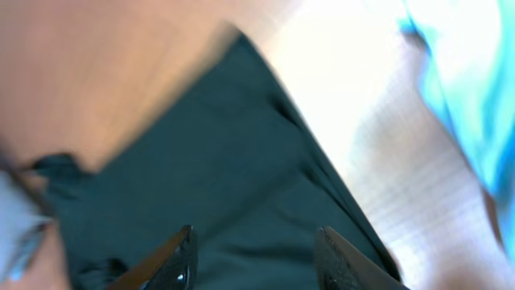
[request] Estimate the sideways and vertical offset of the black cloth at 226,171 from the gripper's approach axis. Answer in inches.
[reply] 1.4 in to the left; 3.7 in down
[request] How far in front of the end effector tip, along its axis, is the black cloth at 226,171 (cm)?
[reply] 20.6 cm
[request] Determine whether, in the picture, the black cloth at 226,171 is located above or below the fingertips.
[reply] above
